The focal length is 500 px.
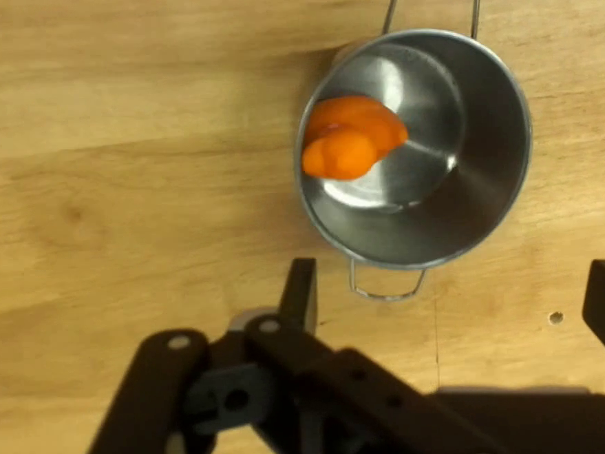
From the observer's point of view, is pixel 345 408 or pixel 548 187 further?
pixel 548 187

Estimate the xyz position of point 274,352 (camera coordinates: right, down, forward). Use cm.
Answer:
(-0.6, 2.6, 10.7)

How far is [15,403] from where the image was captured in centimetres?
30.1

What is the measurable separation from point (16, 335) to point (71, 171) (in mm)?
98

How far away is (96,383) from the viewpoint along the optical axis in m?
0.300

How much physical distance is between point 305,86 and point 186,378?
0.176 metres

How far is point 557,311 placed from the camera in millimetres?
304

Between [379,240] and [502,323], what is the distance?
12.7cm

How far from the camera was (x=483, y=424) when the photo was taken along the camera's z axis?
0.084 metres

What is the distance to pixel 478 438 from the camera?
72 mm

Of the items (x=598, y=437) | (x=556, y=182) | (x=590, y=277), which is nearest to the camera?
(x=598, y=437)

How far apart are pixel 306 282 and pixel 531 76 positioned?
0.186 meters

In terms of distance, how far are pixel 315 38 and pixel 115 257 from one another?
0.149 m

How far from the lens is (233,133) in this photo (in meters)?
0.252

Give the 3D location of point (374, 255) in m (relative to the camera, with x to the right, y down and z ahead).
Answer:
(0.031, 0.012, 0.215)

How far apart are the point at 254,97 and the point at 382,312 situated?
5.58 inches

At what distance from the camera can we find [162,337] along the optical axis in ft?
0.365

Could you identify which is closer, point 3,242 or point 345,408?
point 345,408

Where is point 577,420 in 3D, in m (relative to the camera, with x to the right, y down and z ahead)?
(0.048, 0.034, 0.084)

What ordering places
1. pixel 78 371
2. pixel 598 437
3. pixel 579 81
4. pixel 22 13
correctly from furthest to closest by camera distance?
pixel 78 371, pixel 579 81, pixel 22 13, pixel 598 437

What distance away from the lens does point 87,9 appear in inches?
8.98

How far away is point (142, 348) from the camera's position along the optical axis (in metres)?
0.111

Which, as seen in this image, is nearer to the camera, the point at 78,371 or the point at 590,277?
the point at 590,277
